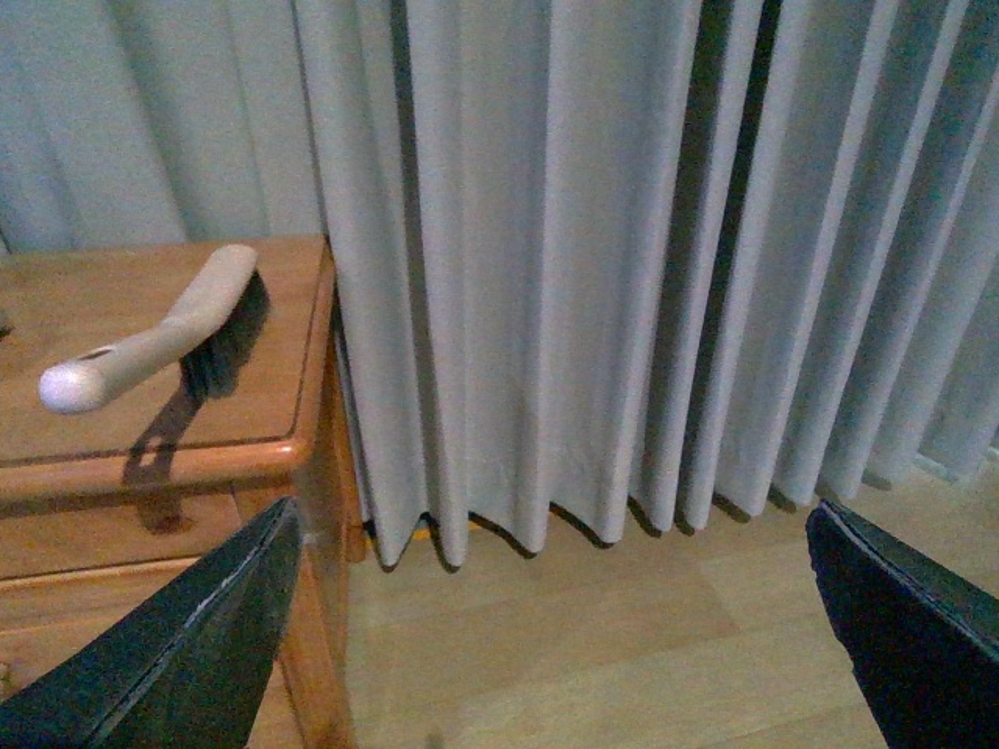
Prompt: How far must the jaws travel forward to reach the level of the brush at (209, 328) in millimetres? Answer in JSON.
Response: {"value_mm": 310}

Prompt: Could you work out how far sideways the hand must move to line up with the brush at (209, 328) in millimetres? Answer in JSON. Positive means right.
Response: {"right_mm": -208}

